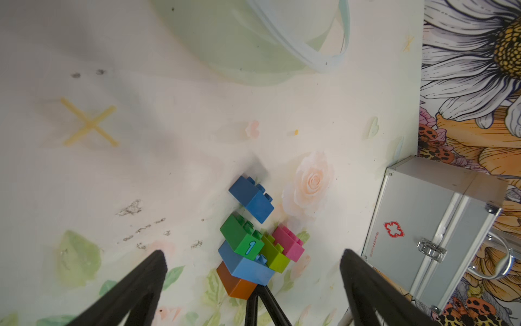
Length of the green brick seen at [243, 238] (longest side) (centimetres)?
4.5 cm.
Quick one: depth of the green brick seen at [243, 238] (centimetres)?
16.9 cm.
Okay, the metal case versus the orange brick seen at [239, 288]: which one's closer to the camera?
The orange brick.
